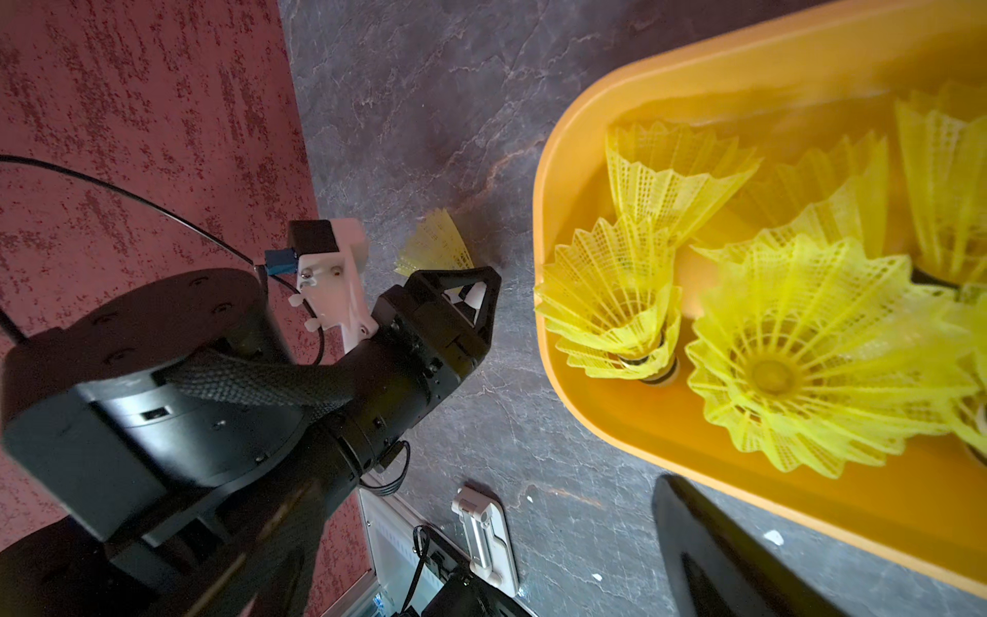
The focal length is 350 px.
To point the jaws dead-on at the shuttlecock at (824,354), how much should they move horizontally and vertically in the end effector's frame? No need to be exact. Right: 125 mm, up: 14 mm.
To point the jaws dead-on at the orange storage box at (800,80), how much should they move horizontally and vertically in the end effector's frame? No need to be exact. Right: 119 mm, up: 99 mm.
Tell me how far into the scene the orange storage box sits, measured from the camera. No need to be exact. Approximately 132 mm.
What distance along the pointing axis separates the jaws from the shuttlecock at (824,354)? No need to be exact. Approximately 45 mm.
